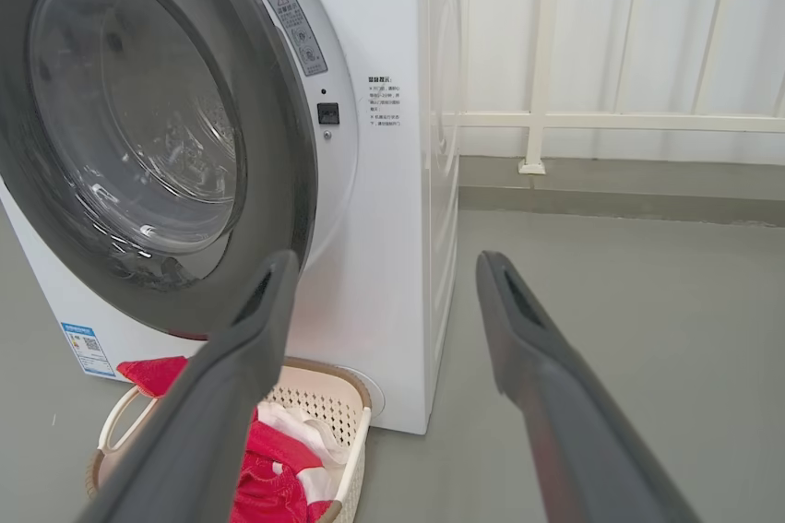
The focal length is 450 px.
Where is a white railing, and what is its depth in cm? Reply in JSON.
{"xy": [539, 120], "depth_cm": 128.0}
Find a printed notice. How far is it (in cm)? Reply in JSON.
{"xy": [383, 88], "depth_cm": 42.2}
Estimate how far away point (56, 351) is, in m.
0.88
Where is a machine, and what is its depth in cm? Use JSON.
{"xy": [194, 12], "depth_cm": 39.2}
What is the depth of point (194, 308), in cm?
55.8
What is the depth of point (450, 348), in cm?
81.2
